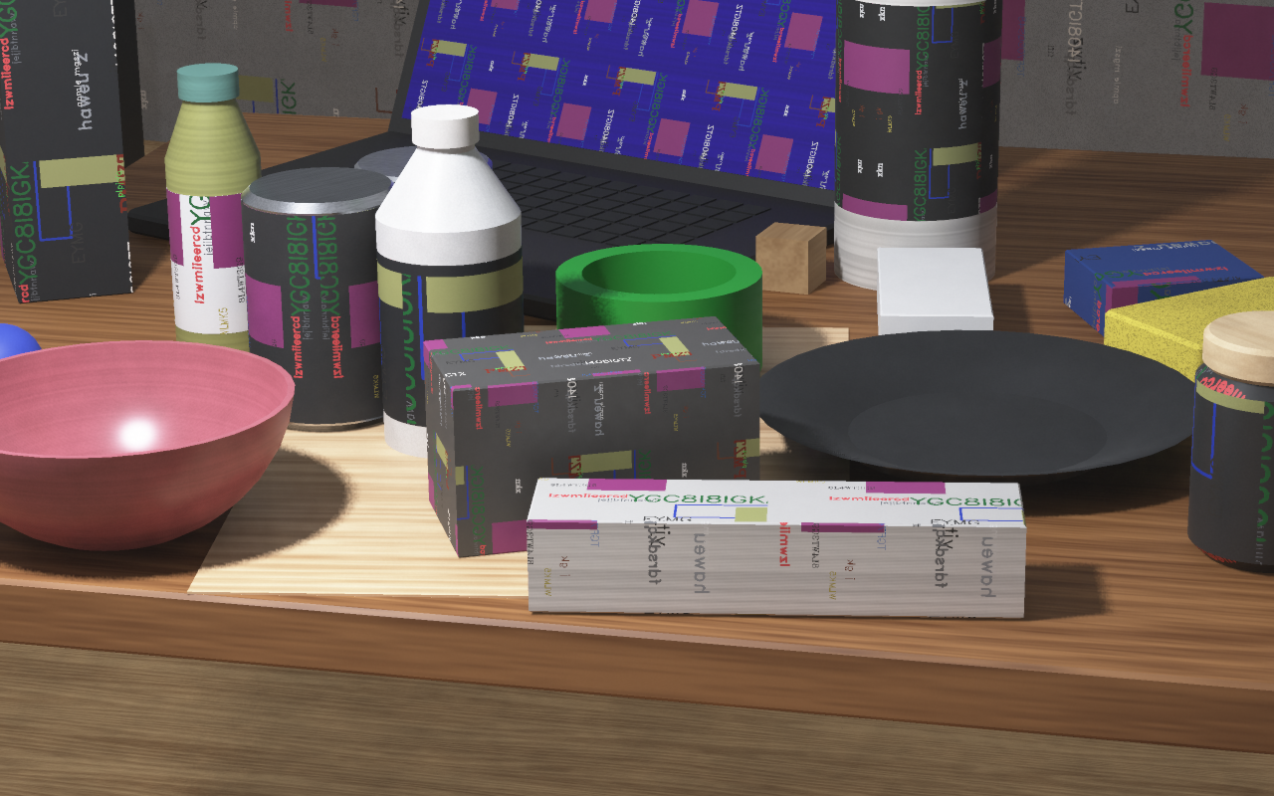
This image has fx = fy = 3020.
Distance from camera to the bottle at pixel [209, 206] minus distance to the box at pixel [581, 417]: what is it (feet)? Tell me briefly.
Answer: 0.8 feet more distance.
Of pixel [1246, 554] and pixel [48, 185], is the latter farther from the camera?
Answer: Yep.
Camera-to-cube at pixel [792, 258] range (feet)? Tell me briefly.
Answer: About 5.3 feet.
Tell me the distance from the camera to pixel [308, 201]. Give it in feet. Tell me briefly.
Answer: About 4.5 feet.
Find the depth of pixel [557, 566]. Give it in feet. Tell me briefly.
Answer: About 3.9 feet from the camera.
Give me the depth of pixel [733, 562]. Give it in feet. Tell me briefly.
Answer: I'd estimate 3.9 feet.
Estimate the camera's range to pixel [1080, 389]. Give it in feet. Tell me briefly.
Answer: Roughly 4.7 feet.
How far from the camera would you say pixel [286, 660] is (feet)? Tell me briefly.
Answer: Somewhere near 4.0 feet.
